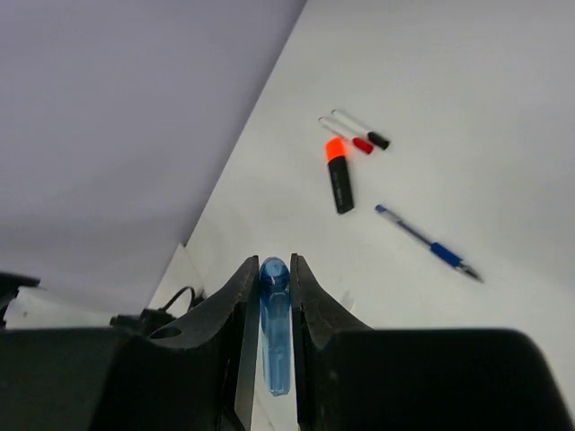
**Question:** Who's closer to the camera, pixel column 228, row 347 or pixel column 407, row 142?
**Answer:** Pixel column 228, row 347.

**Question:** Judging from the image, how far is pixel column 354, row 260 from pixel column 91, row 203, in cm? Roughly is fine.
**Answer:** 54 cm.

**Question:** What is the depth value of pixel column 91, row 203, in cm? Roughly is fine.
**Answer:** 68 cm.

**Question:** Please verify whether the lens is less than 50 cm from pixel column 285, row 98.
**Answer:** No.

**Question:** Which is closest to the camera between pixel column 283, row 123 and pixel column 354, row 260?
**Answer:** Pixel column 354, row 260.

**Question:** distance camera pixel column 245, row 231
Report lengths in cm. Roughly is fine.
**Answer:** 60 cm.

